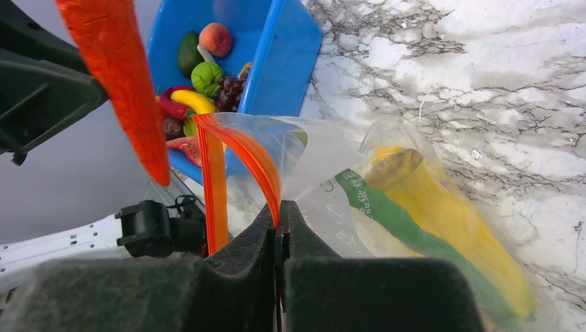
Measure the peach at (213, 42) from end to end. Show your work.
True span ~ 5.9 cm
Edges: (207, 51), (226, 27)
Span in the image = sqrt((226 - 207)**2 + (51 - 27)**2) = 31 px
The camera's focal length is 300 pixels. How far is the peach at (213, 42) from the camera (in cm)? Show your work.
Distance from the camera = focal length * true span / span in the image = 300 * 5.9 / 31 = 57.1 cm
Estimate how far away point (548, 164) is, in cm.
26.5
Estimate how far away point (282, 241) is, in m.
0.092
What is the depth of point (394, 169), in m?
0.305
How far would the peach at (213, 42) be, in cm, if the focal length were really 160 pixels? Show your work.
Distance from the camera = focal length * true span / span in the image = 160 * 5.9 / 31 = 30.5 cm
